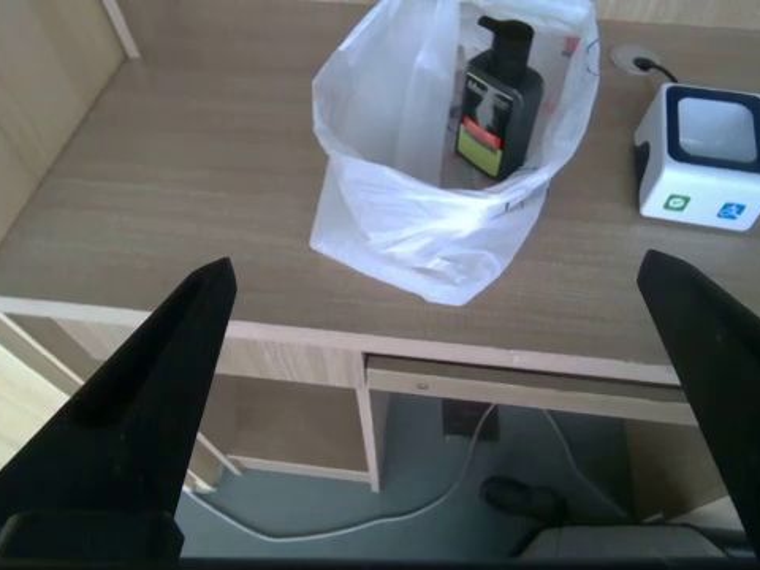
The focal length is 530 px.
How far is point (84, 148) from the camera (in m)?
0.505
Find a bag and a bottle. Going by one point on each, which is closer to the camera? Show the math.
Bag: at (418, 222), depth ≈ 34.9 cm
Bottle: at (496, 103), depth ≈ 41.7 cm
Compare the depths: 34.9 < 41.7
Closer to the camera: bag
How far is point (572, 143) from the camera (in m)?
0.385
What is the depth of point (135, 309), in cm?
40.7
